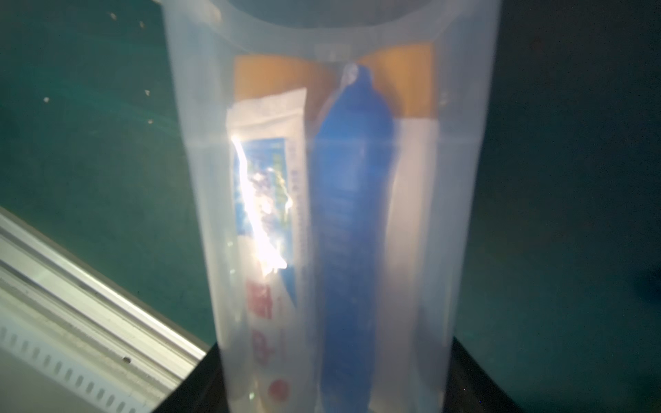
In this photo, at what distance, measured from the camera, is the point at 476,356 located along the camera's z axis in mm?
172

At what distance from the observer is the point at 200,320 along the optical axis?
0.188 meters

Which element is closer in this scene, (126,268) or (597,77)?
(597,77)

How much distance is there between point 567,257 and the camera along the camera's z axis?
147 millimetres

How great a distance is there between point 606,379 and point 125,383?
388 millimetres

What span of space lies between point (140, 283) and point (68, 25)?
16.8 centimetres

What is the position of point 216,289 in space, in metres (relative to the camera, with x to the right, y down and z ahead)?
(-0.087, 0.069, 0.177)

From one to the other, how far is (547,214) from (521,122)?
5.7 cm

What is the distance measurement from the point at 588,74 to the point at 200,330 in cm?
30.1

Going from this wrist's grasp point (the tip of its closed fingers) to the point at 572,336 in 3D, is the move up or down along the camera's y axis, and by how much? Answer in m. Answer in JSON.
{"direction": "down", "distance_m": 0.042}

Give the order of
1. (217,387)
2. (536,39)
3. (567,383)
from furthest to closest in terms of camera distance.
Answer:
(567,383) → (536,39) → (217,387)

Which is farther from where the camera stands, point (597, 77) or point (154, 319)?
point (154, 319)

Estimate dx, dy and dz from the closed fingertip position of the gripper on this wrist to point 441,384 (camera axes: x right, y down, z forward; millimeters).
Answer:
(35, 7, -21)

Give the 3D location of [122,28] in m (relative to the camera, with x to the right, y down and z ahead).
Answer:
(-0.124, -0.091, 0.137)

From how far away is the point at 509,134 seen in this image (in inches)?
5.20

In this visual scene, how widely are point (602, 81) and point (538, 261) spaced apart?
100mm

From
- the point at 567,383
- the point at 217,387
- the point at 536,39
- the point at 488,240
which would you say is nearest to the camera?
the point at 217,387

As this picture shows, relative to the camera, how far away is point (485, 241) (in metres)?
0.149

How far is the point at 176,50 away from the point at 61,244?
175mm

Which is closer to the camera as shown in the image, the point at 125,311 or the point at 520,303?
the point at 520,303

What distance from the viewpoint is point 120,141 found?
0.156 meters

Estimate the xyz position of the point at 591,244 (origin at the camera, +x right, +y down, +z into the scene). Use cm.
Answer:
(16.2, 3.0, 14.4)

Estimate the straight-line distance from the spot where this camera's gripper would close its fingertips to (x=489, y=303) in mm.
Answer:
128

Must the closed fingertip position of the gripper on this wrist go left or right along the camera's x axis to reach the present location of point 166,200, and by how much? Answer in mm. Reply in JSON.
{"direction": "left", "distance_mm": 117}

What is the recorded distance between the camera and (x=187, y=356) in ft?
0.649

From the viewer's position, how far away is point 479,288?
0.518ft

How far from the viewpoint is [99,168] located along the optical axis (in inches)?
6.40
